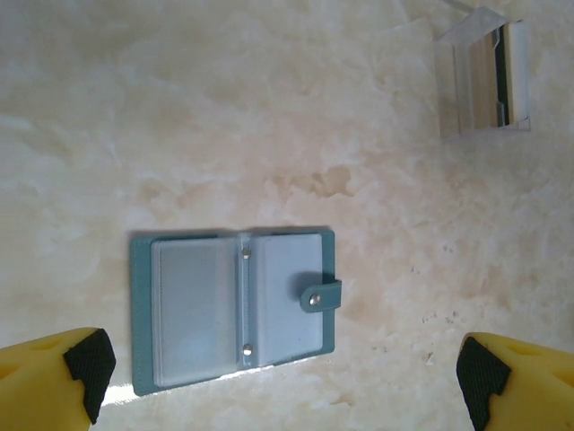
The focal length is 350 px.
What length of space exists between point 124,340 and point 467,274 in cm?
34.5

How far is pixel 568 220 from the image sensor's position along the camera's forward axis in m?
0.481

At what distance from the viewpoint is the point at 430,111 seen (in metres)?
0.354

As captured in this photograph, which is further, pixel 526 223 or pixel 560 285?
pixel 560 285

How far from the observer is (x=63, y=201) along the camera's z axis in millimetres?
212

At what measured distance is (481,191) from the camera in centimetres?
39.3

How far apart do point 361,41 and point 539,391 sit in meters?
0.314

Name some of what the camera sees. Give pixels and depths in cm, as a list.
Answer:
- small teal-blue folding card holder [235, 307]: 25.1 cm

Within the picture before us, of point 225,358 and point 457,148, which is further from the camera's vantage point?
point 457,148

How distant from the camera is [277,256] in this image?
26.6cm

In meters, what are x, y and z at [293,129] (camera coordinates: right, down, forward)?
(0.010, -0.071, 0.283)

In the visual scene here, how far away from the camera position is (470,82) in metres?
0.359

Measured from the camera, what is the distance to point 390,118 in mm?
330

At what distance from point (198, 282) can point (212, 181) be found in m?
0.071

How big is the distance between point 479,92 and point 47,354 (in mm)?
385

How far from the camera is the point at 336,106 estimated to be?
0.991 feet

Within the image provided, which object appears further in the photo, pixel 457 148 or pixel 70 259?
pixel 457 148

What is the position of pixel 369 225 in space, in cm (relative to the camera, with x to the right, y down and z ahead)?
(8.0, 0.7, 32.0)
